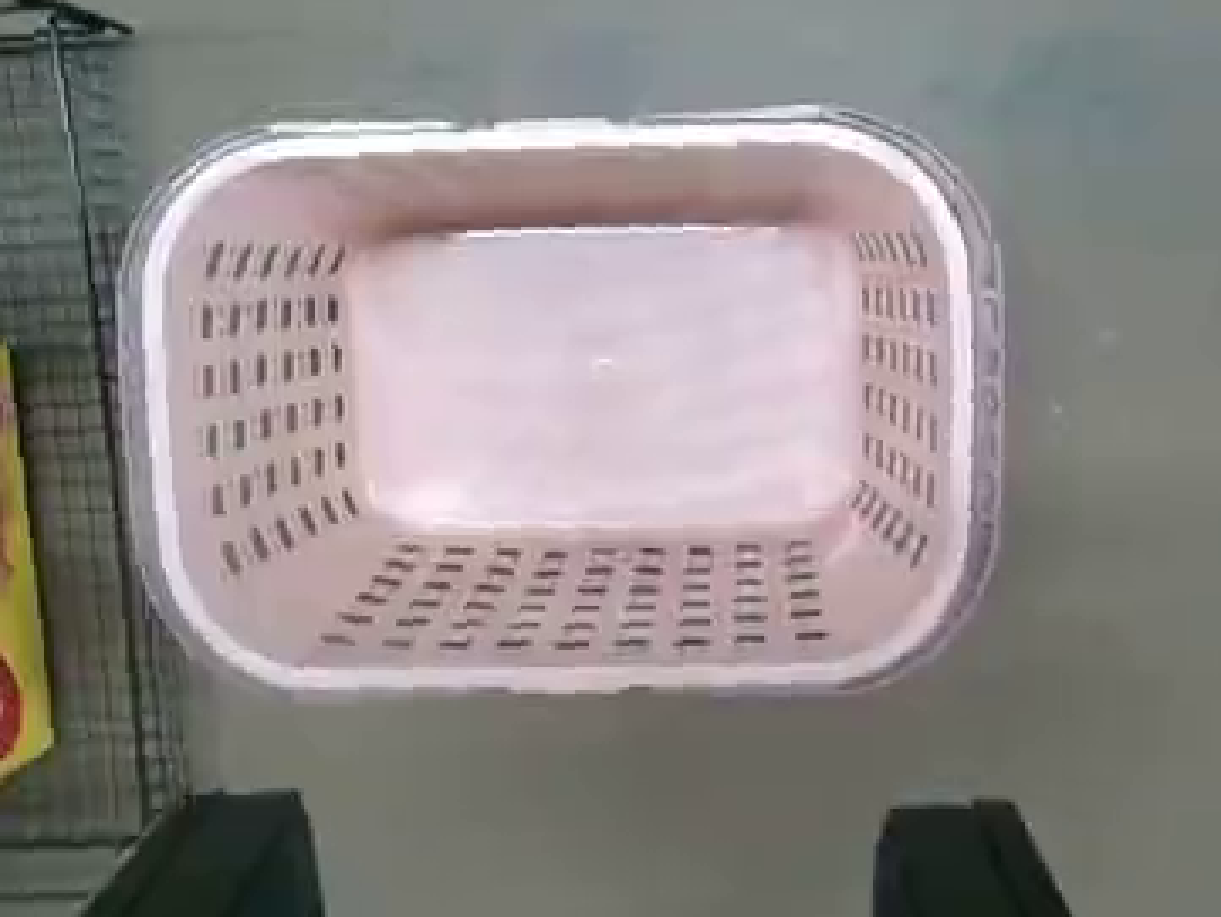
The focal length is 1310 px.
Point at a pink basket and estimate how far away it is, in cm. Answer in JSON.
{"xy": [566, 627], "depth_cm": 50.8}
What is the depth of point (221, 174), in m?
0.441
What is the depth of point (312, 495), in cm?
56.9
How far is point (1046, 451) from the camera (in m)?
0.614
